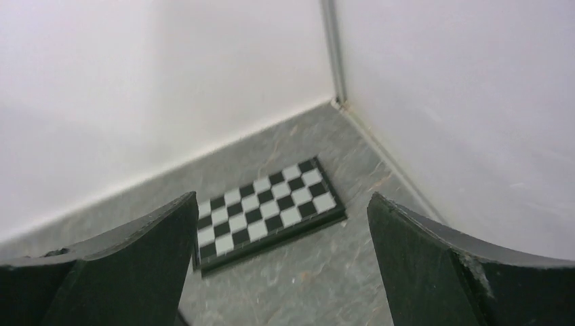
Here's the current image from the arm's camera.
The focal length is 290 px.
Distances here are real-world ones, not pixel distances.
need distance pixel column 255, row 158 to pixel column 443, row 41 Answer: 0.502 metres
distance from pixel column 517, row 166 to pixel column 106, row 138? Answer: 0.836 metres
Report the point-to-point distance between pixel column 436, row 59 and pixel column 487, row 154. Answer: 0.150 metres
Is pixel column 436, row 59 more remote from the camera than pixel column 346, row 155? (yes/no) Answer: no
